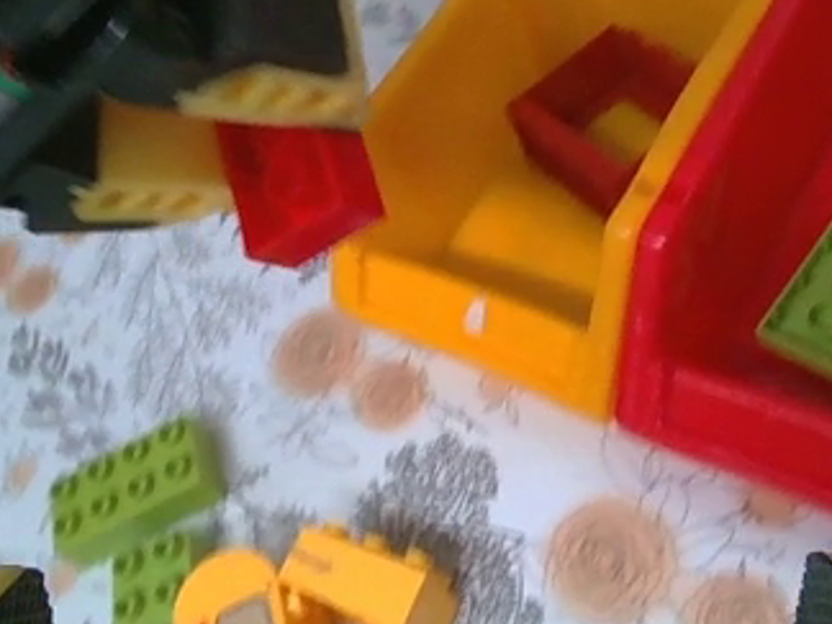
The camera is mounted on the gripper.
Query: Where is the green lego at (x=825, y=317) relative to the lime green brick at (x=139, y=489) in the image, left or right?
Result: right
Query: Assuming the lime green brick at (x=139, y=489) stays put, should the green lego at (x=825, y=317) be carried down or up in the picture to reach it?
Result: down
